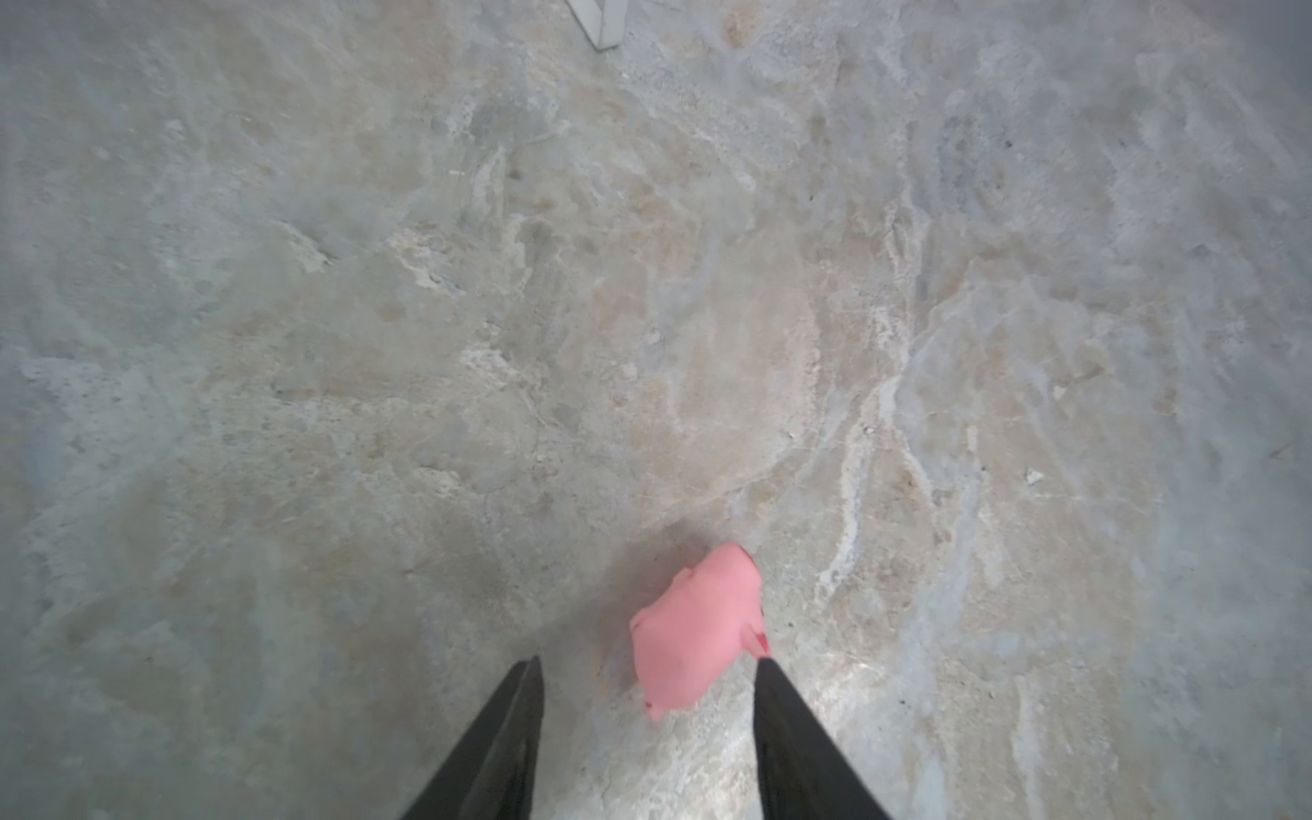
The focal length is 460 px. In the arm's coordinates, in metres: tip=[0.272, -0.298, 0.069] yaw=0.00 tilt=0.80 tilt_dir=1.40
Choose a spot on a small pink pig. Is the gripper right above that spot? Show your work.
Small pink pig: pixel (695, 633)
Where the gripper would land: (618, 642)
Gap right in the picture ≈ 0.019 m
Gap up in the picture ≈ 0.004 m
Picture right, in the arm's axes = (cos(yaw), sin(yaw)) = (cos(0.00), sin(0.00)) = (1.000, 0.000)
Picture up, in the arm's axes = (-sin(yaw), cos(yaw)) = (0.000, 1.000)
Move = gap right * picture right + gap up * picture up = 0.019 * (1.000, 0.000) + 0.004 * (0.000, 1.000) = (0.019, 0.004) m
Goal = tip + move = (0.272, -0.298) + (0.019, 0.004) = (0.291, -0.294) m
Distance to move = sqrt(0.019^2 + 0.004^2) = 0.019 m
Lined up (within 0.02 m)? 0.019 < 0.02, so yes
